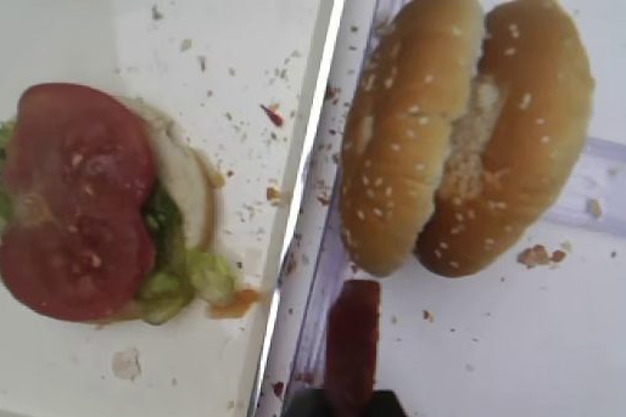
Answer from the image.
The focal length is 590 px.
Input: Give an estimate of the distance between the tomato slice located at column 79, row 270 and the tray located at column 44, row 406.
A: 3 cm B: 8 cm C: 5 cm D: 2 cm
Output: B
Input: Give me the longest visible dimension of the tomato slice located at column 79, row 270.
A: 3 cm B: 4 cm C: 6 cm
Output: C
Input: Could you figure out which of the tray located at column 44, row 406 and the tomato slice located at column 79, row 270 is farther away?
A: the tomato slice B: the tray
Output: B
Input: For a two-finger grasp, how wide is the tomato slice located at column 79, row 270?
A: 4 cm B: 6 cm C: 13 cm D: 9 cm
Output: A
